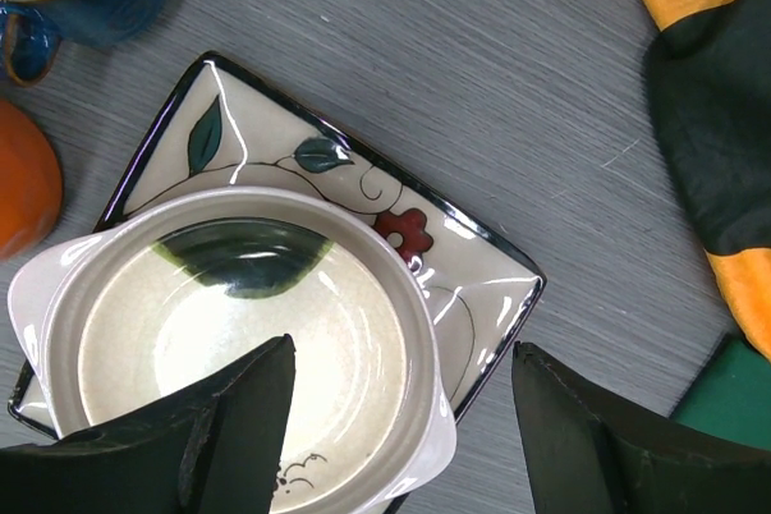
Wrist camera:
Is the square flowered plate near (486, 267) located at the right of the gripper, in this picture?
yes

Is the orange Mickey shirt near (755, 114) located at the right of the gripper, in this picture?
yes

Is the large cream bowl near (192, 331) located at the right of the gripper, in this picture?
no

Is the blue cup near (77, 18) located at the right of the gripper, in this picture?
no

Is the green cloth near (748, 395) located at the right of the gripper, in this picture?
yes

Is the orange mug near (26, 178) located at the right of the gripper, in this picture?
no

